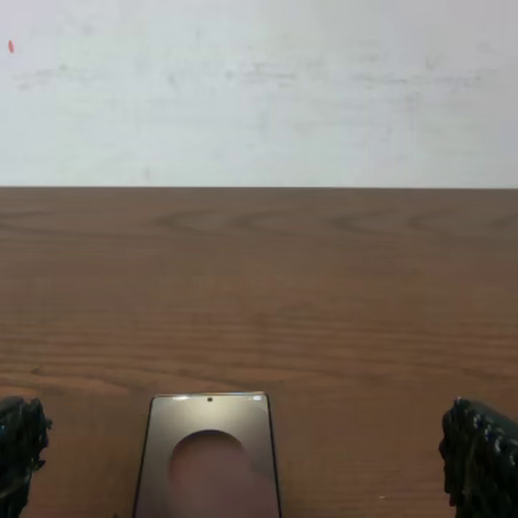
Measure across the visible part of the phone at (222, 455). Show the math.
Physical size ≈ 7.6 cm
Edges: (143, 455), (274, 455)
Size in pixels = 274 − 143 = 131 px
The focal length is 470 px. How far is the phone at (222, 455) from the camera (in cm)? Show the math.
Depth = focal length × physical size / size in pixels = 470 × 7.6 / 131 = 27.3 cm
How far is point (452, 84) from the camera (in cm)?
57.7
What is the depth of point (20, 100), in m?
0.540
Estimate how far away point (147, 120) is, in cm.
56.5
